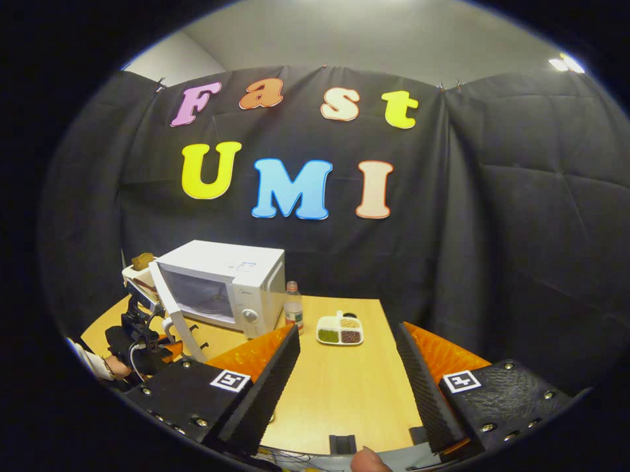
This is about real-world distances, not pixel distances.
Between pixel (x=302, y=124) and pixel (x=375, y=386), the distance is 1098 millimeters.
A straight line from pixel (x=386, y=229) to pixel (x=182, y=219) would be 966 millimeters long.
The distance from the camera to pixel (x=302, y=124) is 806 millimeters.
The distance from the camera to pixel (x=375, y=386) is 382 millimeters.
